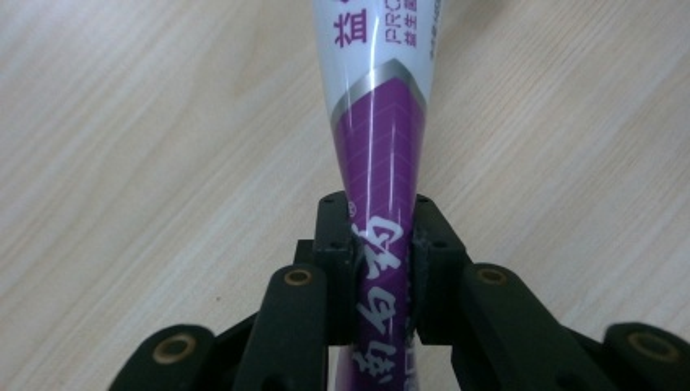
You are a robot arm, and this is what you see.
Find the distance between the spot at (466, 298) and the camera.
6.8 centimetres.
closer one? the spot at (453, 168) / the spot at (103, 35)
The spot at (453, 168).
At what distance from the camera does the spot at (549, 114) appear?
14.8 centimetres.
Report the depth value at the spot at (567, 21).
15.3 centimetres.
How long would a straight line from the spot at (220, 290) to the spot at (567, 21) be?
19.0 centimetres.
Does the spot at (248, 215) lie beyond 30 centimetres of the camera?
No.
